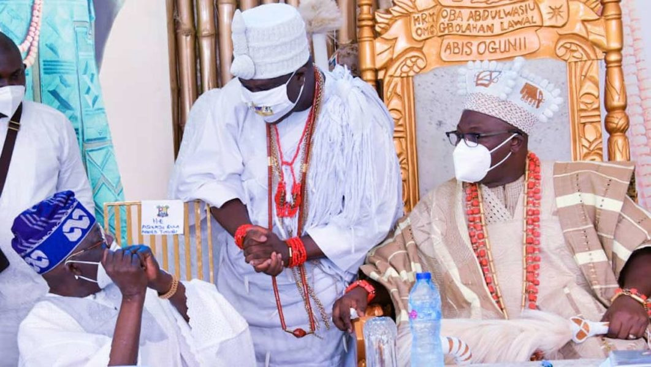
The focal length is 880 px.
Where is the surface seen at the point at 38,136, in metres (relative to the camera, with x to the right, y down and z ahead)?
(-1.19, -0.19, 3.65)

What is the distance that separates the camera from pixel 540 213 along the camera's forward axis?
3.53 m

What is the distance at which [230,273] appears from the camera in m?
3.74

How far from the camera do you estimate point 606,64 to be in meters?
4.26

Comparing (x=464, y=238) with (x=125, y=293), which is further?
(x=464, y=238)

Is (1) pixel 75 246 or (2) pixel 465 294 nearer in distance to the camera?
(1) pixel 75 246

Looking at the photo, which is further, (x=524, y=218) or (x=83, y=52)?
(x=83, y=52)

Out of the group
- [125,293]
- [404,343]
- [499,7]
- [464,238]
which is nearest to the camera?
[125,293]

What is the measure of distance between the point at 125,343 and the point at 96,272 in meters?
0.27

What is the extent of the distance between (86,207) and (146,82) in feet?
3.81

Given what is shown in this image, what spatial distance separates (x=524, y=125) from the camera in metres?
3.57

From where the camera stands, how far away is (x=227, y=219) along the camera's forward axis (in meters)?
3.60

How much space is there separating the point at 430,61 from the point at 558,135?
0.71 metres

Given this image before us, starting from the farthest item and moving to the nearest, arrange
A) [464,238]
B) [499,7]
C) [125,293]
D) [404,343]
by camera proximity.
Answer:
[499,7]
[464,238]
[404,343]
[125,293]

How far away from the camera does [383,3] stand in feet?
16.1

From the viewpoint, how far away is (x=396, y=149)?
14.0 ft

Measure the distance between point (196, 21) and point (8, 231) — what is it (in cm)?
187

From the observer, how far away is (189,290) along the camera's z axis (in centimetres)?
281

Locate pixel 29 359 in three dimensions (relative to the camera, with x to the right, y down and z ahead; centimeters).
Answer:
(-83, 49, 246)

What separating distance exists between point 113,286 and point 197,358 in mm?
337

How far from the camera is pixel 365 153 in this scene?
3.57 m

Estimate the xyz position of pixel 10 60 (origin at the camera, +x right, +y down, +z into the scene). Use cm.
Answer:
(-126, -49, 352)

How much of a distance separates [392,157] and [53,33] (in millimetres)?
1828
